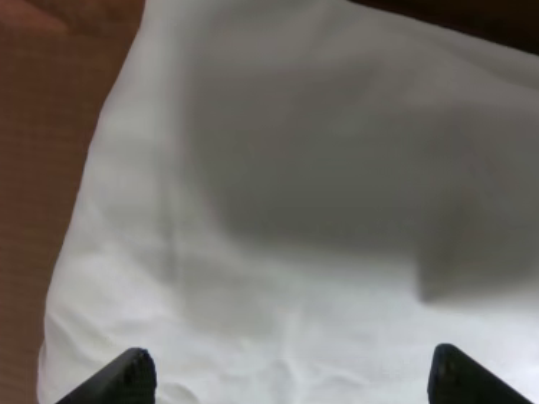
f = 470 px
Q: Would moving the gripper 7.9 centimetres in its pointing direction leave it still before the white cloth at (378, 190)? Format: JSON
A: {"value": false}
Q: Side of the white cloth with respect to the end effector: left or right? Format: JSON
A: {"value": "right"}
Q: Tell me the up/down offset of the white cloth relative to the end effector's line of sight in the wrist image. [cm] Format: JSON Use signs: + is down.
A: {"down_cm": -1.5}
